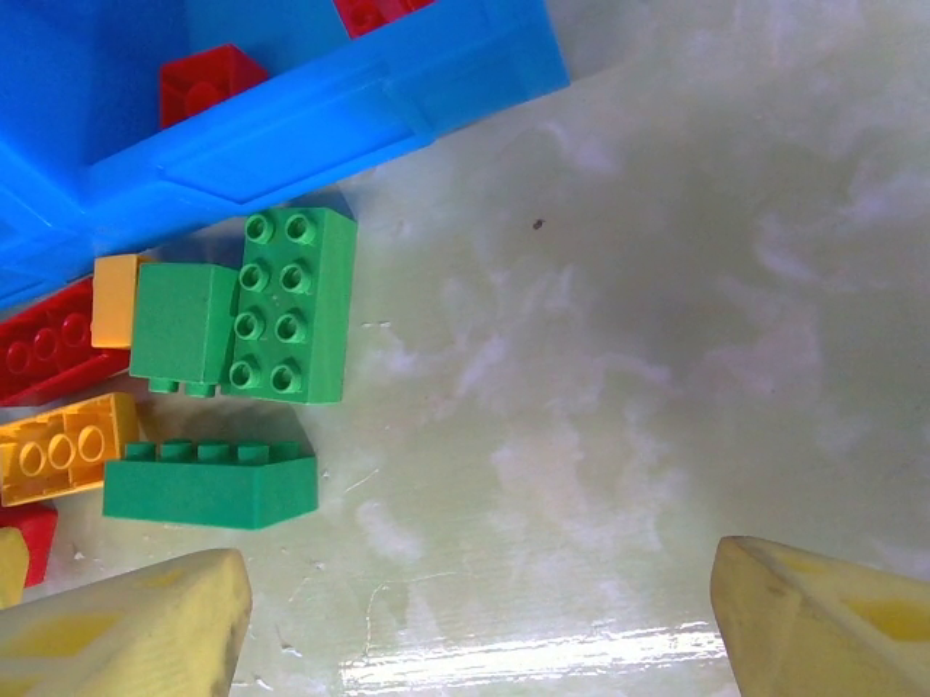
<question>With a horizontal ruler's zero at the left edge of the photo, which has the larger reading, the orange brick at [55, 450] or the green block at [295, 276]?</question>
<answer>the green block</answer>
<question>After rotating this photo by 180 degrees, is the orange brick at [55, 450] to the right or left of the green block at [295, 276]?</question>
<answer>right</answer>
